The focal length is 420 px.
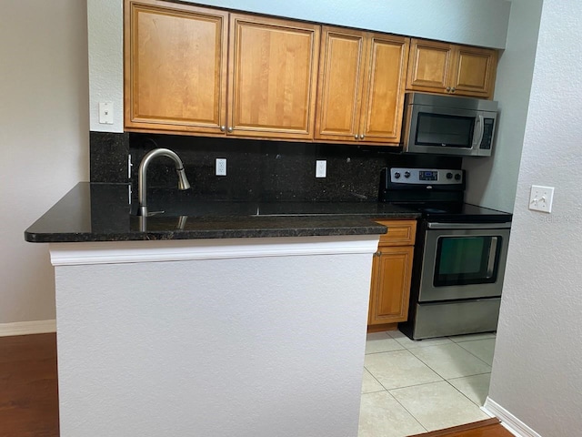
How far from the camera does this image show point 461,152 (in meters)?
3.11

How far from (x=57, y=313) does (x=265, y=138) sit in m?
1.78

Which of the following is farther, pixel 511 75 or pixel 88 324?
pixel 511 75

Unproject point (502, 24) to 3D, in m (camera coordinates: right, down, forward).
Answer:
(1.54, -1.42, 3.04)

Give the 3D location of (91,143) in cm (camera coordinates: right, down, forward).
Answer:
(-114, -43, 237)

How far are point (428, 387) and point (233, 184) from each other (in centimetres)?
179

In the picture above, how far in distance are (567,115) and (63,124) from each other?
2727mm

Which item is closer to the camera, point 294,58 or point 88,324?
point 88,324

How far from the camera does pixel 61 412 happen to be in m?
1.27

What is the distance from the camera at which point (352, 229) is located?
1.44 m

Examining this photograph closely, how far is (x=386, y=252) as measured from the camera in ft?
9.29

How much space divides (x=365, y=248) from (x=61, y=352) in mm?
1029

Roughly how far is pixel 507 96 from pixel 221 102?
2.11m

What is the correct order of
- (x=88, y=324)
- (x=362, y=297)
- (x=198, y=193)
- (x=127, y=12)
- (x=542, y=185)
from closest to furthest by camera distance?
1. (x=88, y=324)
2. (x=362, y=297)
3. (x=542, y=185)
4. (x=127, y=12)
5. (x=198, y=193)

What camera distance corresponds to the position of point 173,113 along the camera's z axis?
248cm

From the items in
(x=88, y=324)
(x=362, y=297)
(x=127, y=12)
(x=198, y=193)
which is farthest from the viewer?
(x=198, y=193)

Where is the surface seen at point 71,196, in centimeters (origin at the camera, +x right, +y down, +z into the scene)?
(-97, -10, 183)

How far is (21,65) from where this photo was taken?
8.12 ft

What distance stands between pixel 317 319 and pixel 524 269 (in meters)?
1.11

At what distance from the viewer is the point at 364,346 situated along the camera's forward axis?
1.58 m

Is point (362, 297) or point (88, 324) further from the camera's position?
point (362, 297)

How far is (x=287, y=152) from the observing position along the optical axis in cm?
306

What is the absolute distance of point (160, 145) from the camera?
9.08 feet
